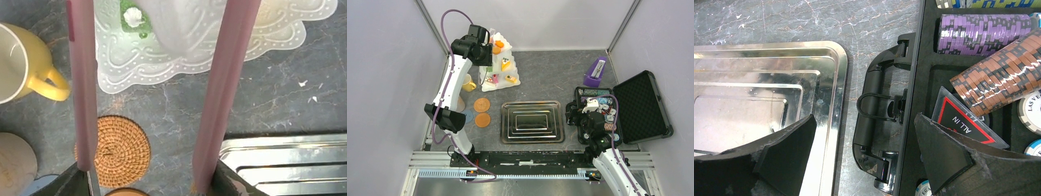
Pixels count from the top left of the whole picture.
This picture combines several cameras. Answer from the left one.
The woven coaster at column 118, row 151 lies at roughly 423 millimetres from the camera.
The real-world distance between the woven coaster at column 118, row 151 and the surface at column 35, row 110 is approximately 121 millimetres.
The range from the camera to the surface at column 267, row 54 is 415 millimetres.
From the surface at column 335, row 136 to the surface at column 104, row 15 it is 319 millimetres.
